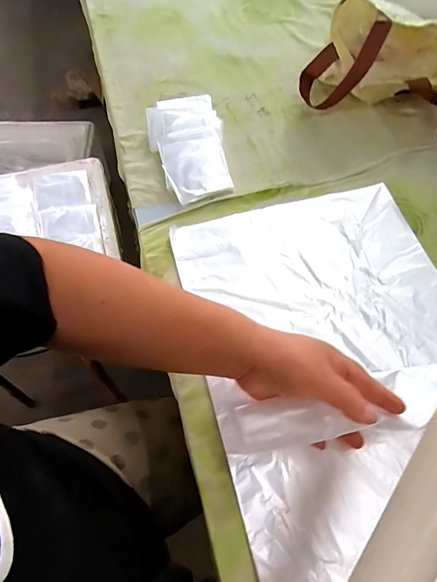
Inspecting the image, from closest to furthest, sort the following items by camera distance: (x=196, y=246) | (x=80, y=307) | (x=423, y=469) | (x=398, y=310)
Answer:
(x=423, y=469) < (x=80, y=307) < (x=398, y=310) < (x=196, y=246)

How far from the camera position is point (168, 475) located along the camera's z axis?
474 millimetres

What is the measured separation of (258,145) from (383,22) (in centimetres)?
23.1

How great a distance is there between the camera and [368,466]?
0.365m

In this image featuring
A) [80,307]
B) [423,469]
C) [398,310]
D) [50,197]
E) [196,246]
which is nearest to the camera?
[423,469]

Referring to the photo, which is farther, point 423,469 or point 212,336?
point 212,336

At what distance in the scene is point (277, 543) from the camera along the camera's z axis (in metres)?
0.331

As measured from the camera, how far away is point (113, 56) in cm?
73.8

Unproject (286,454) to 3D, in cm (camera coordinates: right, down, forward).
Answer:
(6.8, 16.4, 36.8)

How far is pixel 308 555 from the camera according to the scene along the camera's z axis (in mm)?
327

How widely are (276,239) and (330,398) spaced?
9.41 inches

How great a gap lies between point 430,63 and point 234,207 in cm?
37.8

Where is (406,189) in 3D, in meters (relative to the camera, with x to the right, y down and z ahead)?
(0.263, -0.141, 0.545)

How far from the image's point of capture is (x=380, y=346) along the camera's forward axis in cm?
42.5

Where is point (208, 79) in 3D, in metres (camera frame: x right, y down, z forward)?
(-0.019, -0.366, 0.667)

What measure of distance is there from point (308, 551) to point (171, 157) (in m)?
0.511

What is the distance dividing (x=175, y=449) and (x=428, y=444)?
1.094 feet

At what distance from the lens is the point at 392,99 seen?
0.657 meters

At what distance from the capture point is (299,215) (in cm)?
51.7

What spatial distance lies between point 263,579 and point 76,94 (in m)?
1.816

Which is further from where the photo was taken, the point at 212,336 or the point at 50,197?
the point at 50,197

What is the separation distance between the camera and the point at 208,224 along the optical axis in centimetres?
50.6
